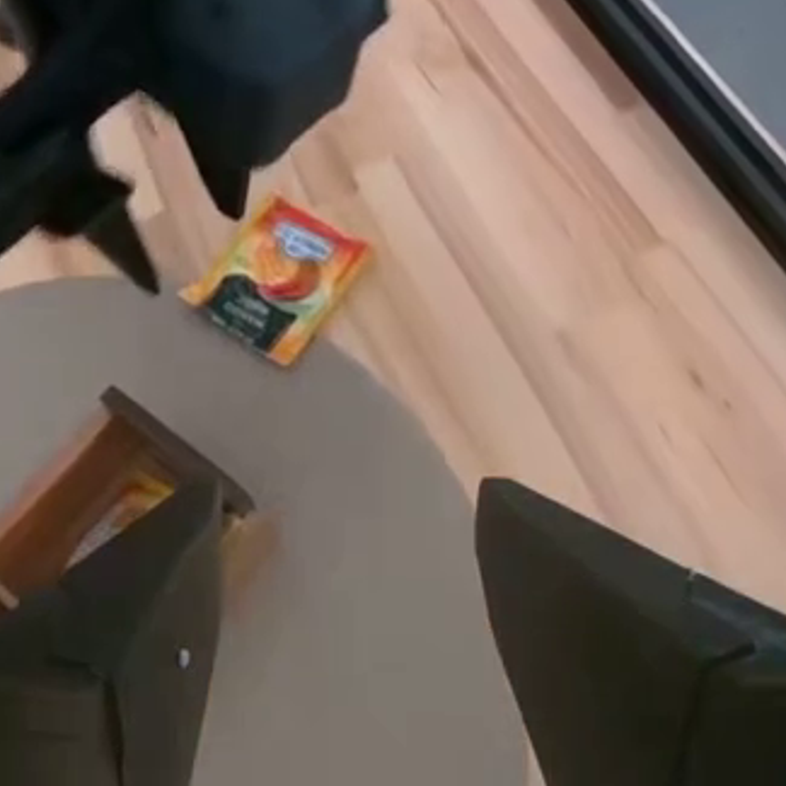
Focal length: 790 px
Question: Is the sachet at (279, 276) leftward or rightward of the gripper?
Answer: The answer is left.

Question: How far must you still advance to be level with the sachet at (279, 276)?
Answer: 27.6 cm.

